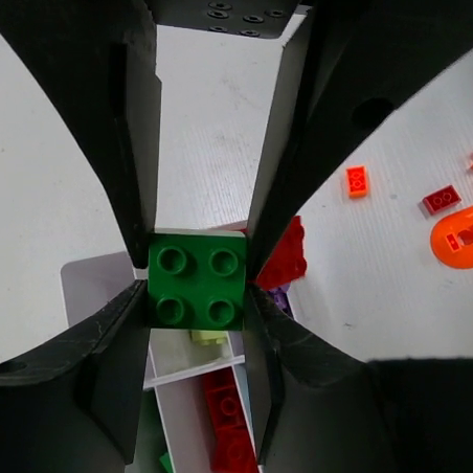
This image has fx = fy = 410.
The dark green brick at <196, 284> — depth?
0.131 meters
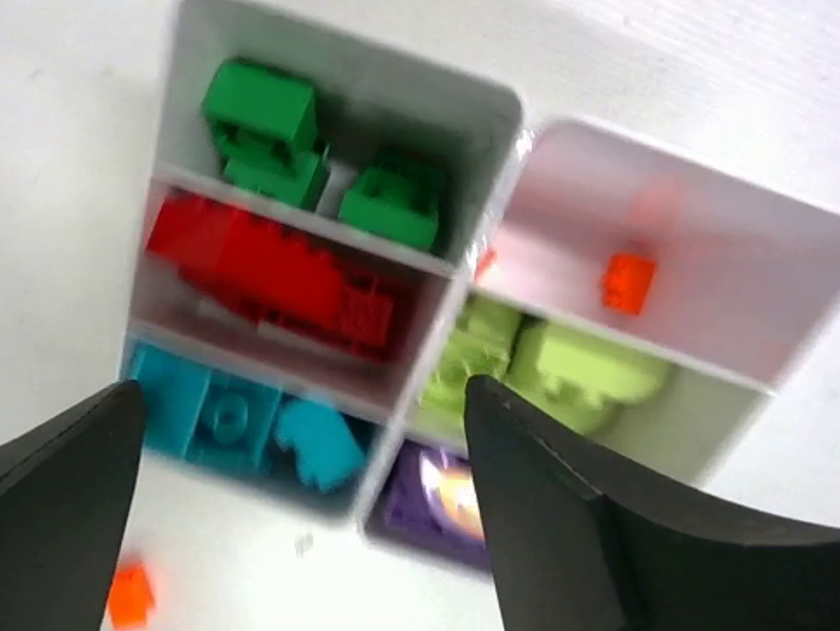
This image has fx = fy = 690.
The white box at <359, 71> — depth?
0.194 meters
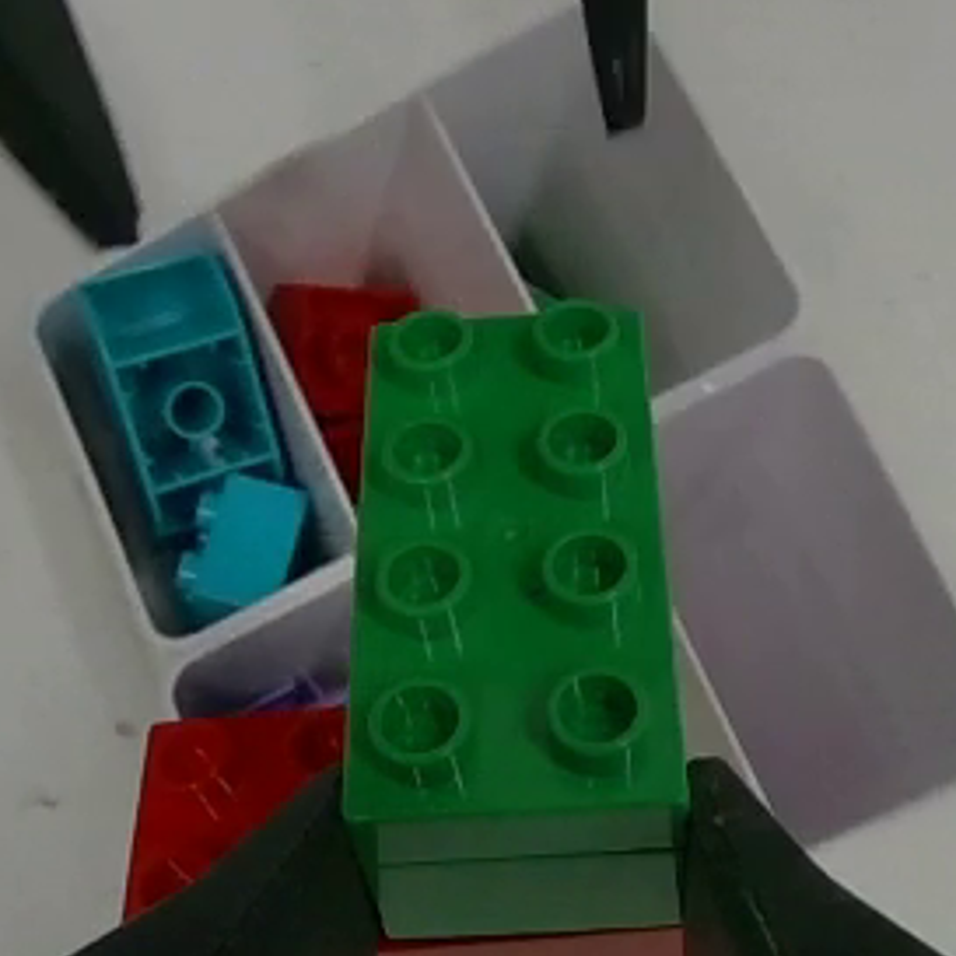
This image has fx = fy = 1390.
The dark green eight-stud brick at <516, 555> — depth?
0.140 meters
